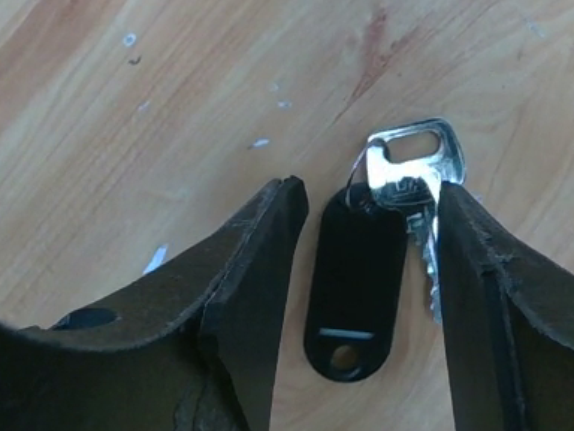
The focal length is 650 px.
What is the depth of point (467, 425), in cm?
10.5
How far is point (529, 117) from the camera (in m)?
0.163
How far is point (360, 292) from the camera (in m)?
0.158
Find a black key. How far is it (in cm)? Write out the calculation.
Location: (359, 264)
Edges: (341, 380), (370, 190)
Span in pixels = sqrt((370 - 341)^2 + (380 - 190)^2) = 192 px
Physical span ≈ 4.7 cm
Depth = focal length * physical span / span in pixels = 650 * 4.7 / 192 = 15.9 cm
